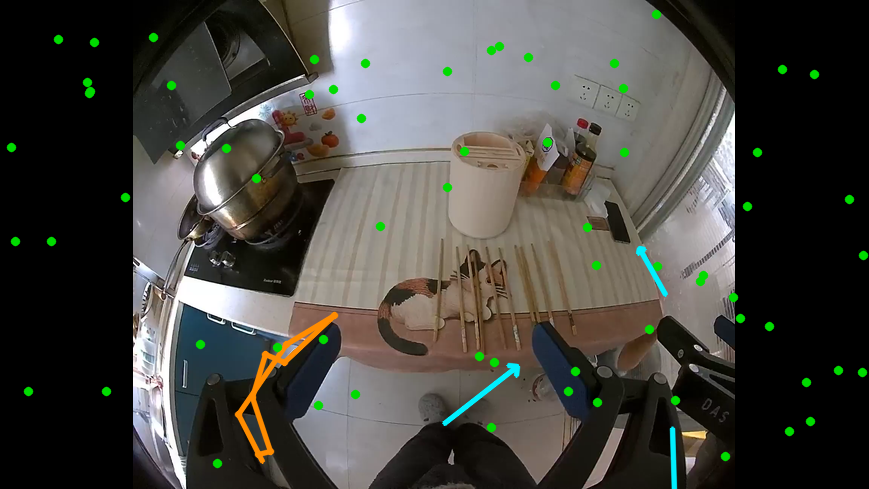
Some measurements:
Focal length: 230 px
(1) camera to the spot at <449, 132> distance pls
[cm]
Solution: 58.8
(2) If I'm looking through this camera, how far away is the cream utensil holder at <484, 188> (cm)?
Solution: 39.1
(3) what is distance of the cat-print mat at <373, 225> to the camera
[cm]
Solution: 55.6
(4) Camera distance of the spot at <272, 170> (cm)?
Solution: 39.2
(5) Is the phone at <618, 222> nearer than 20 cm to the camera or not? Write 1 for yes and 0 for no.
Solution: 0
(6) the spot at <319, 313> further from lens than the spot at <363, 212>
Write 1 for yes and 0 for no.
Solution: 0
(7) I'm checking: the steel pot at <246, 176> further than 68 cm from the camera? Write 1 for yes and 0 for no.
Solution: 0
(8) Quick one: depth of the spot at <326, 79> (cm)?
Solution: 41.4
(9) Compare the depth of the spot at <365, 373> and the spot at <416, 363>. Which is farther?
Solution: spot at <365, 373>
